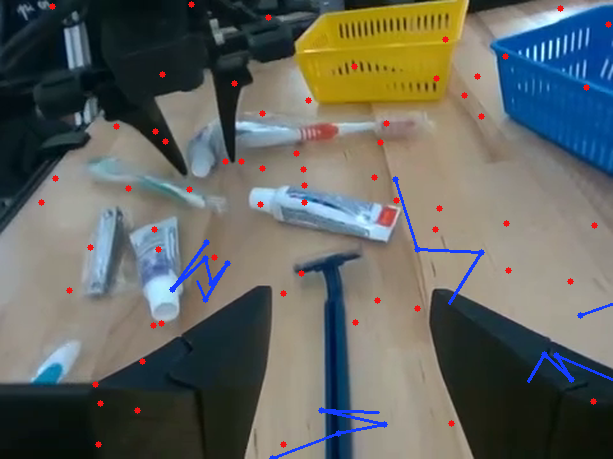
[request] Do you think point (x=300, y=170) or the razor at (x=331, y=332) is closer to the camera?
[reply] Of the razor at (x=331, y=332) and point (x=300, y=170), the one nearer the lens is the razor at (x=331, y=332).
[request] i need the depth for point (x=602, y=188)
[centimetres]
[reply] Along the camera's viewing axis, point (x=602, y=188) is 25.2 centimetres out.
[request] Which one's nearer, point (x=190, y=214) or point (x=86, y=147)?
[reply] Of point (x=190, y=214) and point (x=86, y=147), the lower depth value goes to point (x=190, y=214).
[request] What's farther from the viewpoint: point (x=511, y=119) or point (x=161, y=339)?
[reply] Of point (x=511, y=119) and point (x=161, y=339), the more distant from the viewpoint is point (x=511, y=119).
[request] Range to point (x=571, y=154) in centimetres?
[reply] The distance from the camera to point (x=571, y=154) is 28.2 centimetres.
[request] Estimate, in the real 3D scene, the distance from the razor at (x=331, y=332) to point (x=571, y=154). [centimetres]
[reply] The razor at (x=331, y=332) and point (x=571, y=154) sit about 21.4 centimetres from each other.
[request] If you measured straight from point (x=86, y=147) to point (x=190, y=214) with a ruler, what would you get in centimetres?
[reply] The actual distance between point (x=86, y=147) and point (x=190, y=214) is close to 22.1 centimetres.
